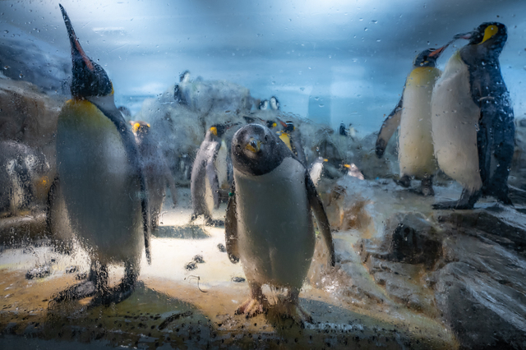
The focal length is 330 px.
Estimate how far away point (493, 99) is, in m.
0.88
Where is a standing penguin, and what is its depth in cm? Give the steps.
Location: (99, 181)
Opposite edges: (60, 6), (117, 301)
Span in pixels = √((117 − 60)² + (301 − 6)²) = 300 px
Actual span ≈ 93.0 cm
Depth = focal length × actual span ÷ span in pixels = 330 × 93.0 ÷ 300 = 102.3 cm
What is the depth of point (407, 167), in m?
0.95
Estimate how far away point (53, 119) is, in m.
1.01
